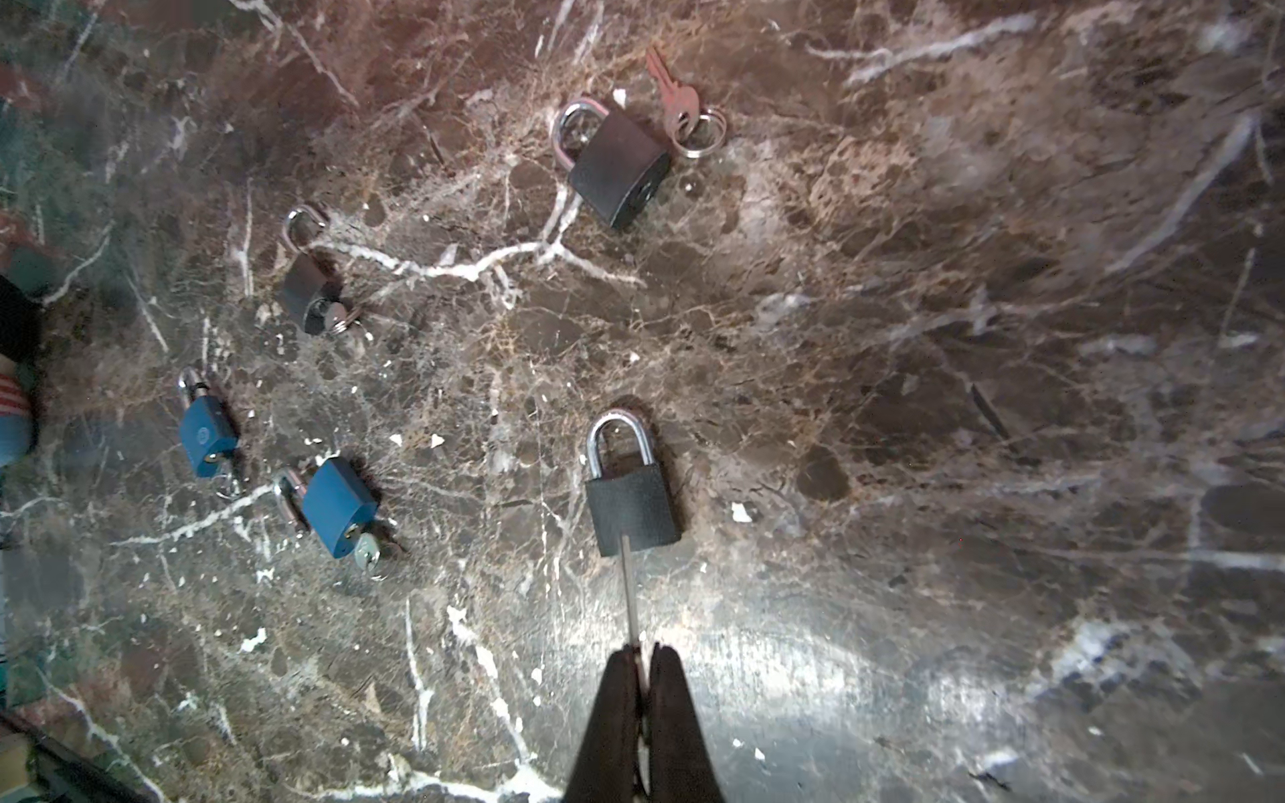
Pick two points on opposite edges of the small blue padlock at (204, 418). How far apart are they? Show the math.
Real span ≈ 3.4 cm
Opposite edges: (179, 430), (225, 410)
Apparent span = √((225 − 179)² + (430 − 410)²) = 50 px
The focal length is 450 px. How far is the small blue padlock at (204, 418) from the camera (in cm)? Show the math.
Depth = focal length × real span / apparent span = 450 × 3.4 / 50 = 30.6 cm
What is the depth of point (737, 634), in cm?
16.1
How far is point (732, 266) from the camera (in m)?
0.16
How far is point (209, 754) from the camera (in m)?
0.31
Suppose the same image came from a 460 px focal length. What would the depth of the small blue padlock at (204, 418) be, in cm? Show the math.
Depth = focal length × real span / apparent span = 460 × 3.4 / 50 = 31.3 cm
